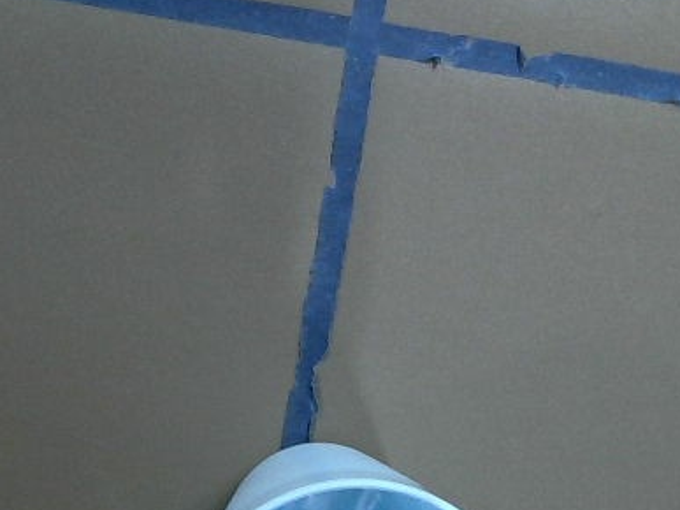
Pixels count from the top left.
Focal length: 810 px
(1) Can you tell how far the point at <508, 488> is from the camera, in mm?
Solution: Roughly 256 millimetres.
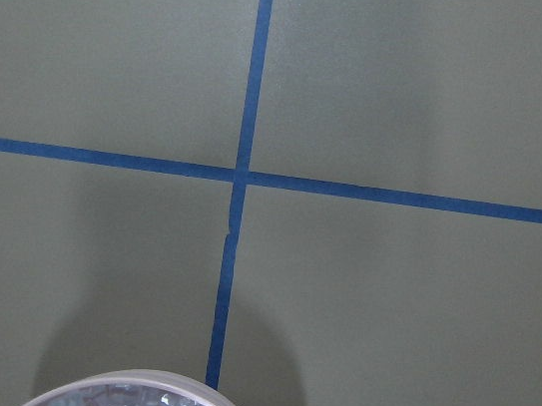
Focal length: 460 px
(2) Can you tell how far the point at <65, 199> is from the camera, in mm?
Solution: Roughly 346 millimetres.
